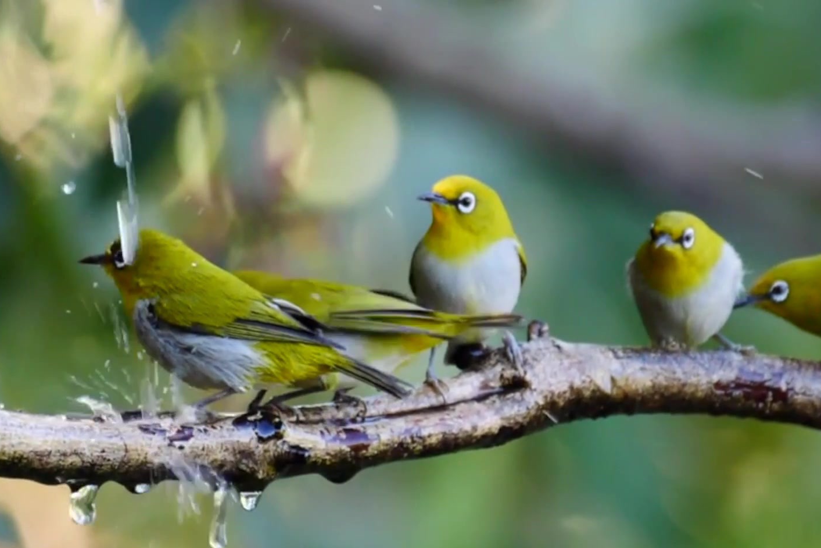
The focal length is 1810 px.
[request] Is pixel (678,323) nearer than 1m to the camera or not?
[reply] Yes
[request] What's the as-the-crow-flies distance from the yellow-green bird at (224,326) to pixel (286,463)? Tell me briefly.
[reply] Somewhere around 0.045m.
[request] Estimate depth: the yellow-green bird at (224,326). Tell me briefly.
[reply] Depth: 0.529m.
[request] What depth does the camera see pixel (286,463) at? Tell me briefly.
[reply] 0.516m or so.
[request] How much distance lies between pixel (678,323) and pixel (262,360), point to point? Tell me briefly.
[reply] About 0.156m, straight-line.
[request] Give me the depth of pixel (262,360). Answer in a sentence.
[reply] The depth is 0.531m.
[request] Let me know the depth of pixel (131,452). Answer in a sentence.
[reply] Its depth is about 0.490m.
